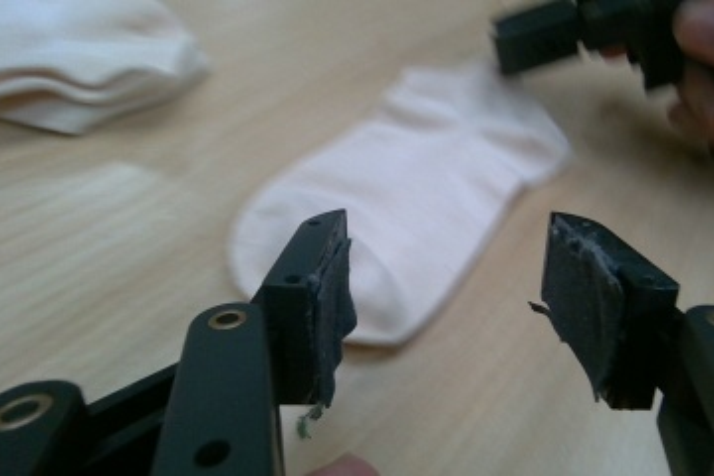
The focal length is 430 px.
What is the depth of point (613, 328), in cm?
7.5
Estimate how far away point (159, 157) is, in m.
0.175
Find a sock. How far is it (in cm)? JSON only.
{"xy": [411, 187], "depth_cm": 19.3}
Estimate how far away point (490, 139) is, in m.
0.226
